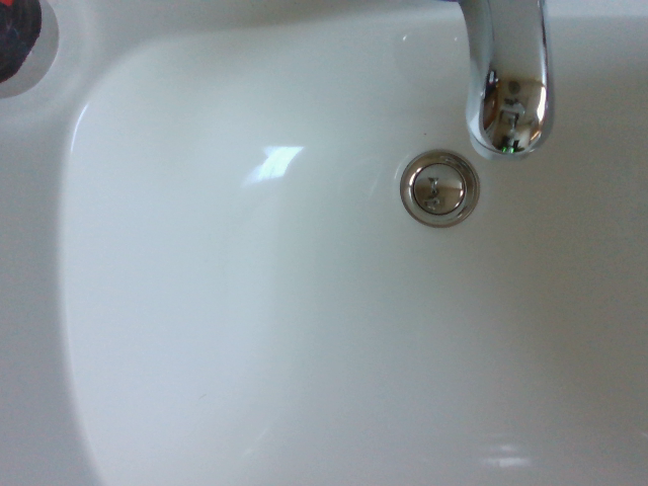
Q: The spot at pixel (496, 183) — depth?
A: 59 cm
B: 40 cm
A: B: 40 cm
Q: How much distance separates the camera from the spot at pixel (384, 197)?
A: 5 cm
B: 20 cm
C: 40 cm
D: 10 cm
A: C: 40 cm
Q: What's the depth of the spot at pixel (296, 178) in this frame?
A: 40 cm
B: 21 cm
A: A: 40 cm
